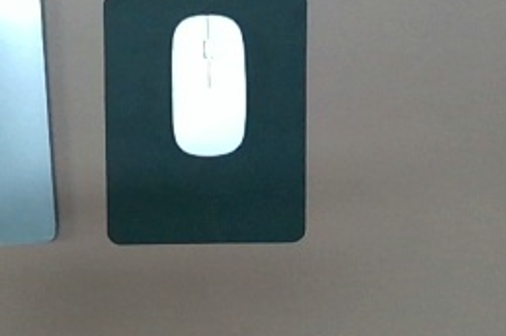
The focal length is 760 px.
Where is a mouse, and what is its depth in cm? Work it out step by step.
Position in the image: (206, 83)
Edge pixels: (209, 16), (209, 155)
Size in the image = 155 - 16 = 139 px
Actual size ~ 11.3 cm
Depth = focal length * actual size / size in the image = 760 * 11.3 / 139 = 61.8 cm
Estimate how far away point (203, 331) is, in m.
0.63
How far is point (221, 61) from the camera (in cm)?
61.2
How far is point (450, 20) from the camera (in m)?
0.61
